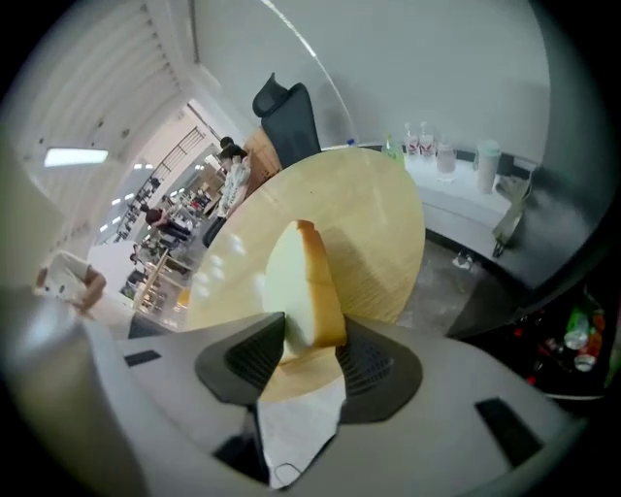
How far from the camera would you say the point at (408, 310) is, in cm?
61.4 centimeters
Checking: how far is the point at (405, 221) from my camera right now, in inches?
5.8 inches
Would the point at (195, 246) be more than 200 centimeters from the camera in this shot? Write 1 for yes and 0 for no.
1
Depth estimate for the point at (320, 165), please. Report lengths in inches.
13.6 inches
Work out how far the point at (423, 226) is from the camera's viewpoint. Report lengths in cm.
13.2 centimeters
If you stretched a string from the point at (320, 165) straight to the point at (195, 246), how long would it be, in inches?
173.8 inches
